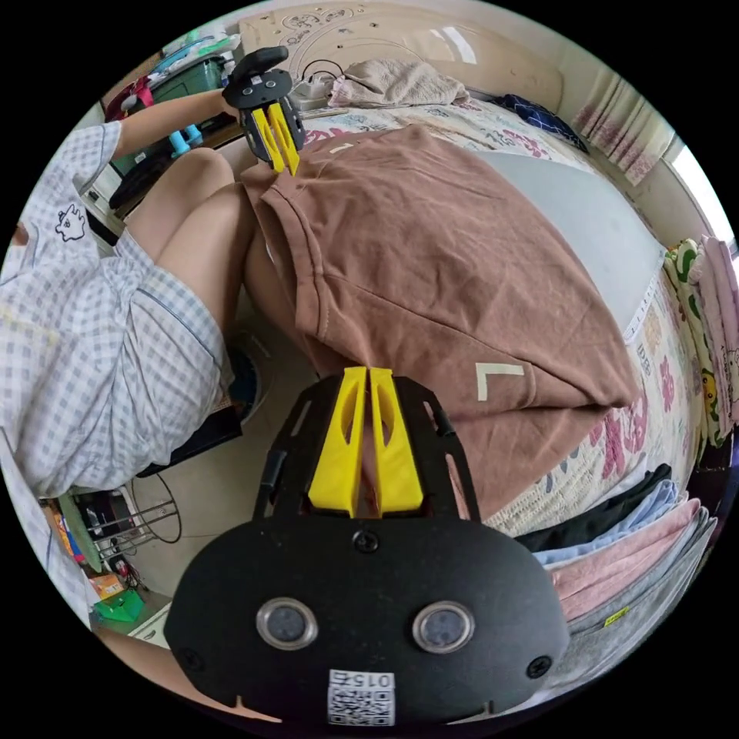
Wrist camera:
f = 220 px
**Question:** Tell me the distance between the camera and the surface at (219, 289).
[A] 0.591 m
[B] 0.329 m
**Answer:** B

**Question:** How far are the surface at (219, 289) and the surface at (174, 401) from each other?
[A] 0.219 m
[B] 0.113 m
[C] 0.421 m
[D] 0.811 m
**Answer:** A

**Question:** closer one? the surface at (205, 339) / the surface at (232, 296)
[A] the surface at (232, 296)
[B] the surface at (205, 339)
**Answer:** B

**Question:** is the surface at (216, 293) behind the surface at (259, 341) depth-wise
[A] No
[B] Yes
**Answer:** A

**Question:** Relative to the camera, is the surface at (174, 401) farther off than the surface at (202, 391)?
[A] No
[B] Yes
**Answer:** A

